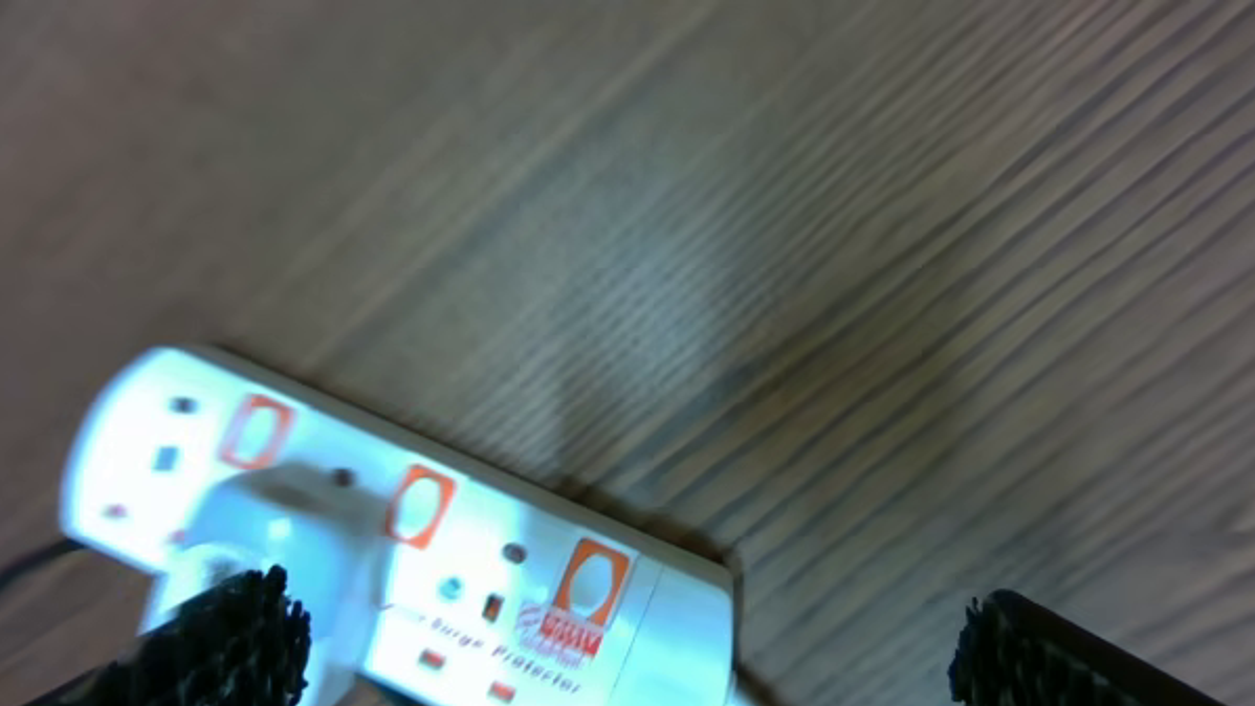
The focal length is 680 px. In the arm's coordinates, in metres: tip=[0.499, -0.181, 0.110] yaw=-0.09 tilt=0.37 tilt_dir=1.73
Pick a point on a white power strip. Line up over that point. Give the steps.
White power strip: at (501, 604)
Going straight down, the gripper lands at: (685, 464)
Offset right in the picture ≈ -0.050 m
Offset up in the picture ≈ -0.037 m
Picture right, in the arm's axes = (cos(yaw), sin(yaw)) = (cos(-0.09), sin(-0.09)) = (0.996, -0.090)
Picture up, in the arm's axes = (-sin(yaw), cos(yaw)) = (0.090, 0.996)
Move = offset right · picture right + offset up · picture up = -0.050 · (0.996, -0.090) + (-0.037) · (0.090, 0.996) = (-0.053, -0.032) m
Goal = tip + move = (0.499, -0.181) + (-0.053, -0.032) = (0.446, -0.213) m
Length of the move = √((-0.053)² + (-0.032)²) = 0.062 m
Lined up to begin with (within 0.02 m)? 0.062 ≥ 0.02, so no
